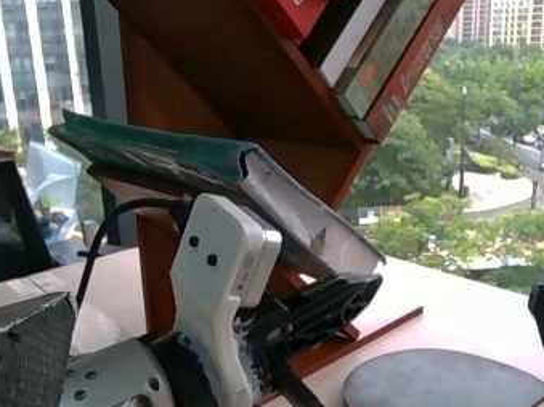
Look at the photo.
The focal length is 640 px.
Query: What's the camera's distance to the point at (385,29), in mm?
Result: Its depth is about 458 millimeters.
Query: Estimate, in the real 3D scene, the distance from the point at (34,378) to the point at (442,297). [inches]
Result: 23.1 inches
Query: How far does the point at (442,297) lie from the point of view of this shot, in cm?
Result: Its depth is about 63.0 centimeters.
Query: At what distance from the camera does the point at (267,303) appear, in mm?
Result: About 317 millimeters.
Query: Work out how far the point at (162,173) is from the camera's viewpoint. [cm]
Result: About 41.8 centimeters from the camera.
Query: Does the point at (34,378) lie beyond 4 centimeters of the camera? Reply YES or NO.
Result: YES
